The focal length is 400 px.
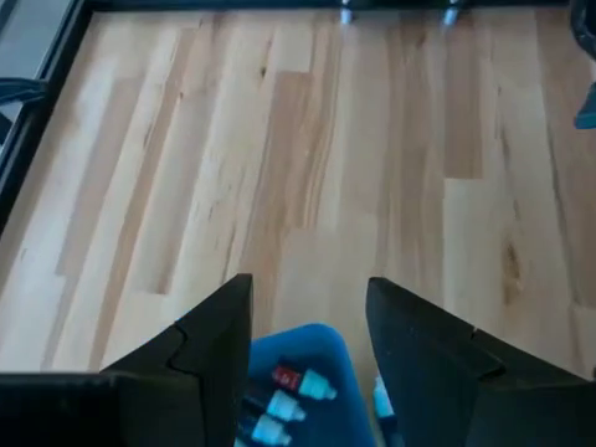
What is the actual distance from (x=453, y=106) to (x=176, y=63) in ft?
0.954

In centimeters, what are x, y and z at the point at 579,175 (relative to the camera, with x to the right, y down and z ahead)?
(23.4, -4.0, 34.2)

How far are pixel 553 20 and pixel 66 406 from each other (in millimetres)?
512

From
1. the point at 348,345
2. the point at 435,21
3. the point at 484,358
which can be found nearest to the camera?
the point at 484,358

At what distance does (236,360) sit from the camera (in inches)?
3.19

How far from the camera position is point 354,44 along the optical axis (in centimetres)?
42.2

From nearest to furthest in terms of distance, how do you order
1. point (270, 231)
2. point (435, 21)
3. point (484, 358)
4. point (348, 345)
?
point (484, 358) < point (348, 345) < point (270, 231) < point (435, 21)

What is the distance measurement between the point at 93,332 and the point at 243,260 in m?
0.141

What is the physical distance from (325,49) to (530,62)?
0.648ft

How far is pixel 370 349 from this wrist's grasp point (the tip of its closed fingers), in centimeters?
21.6

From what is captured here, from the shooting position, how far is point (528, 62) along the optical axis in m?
0.390

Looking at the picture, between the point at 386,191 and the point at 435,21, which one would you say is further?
the point at 435,21

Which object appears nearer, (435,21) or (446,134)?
(446,134)

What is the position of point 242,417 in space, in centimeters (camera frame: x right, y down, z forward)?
(-3.9, 13.8, 28.1)

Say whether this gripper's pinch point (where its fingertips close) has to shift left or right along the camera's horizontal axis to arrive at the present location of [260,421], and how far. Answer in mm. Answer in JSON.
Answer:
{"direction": "left", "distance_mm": 32}

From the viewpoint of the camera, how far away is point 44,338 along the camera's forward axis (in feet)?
1.091

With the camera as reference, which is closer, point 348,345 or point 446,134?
point 348,345

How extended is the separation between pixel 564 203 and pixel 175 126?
35.8 cm

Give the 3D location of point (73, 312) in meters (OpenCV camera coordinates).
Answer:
(-0.196, 0.077, 0.339)

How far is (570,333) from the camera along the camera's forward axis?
0.298 m

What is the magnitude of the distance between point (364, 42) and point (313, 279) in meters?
0.256

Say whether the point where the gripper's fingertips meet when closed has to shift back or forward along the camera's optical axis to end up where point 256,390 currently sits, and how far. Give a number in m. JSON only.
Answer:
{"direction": "forward", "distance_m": 0.179}

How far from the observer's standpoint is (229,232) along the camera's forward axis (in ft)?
1.161

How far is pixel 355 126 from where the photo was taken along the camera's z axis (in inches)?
15.07

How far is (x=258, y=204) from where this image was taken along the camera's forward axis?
36.2cm

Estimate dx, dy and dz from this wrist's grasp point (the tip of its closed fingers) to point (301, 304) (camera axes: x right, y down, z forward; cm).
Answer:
(-0.3, 4.6, 21.5)

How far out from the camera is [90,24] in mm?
470
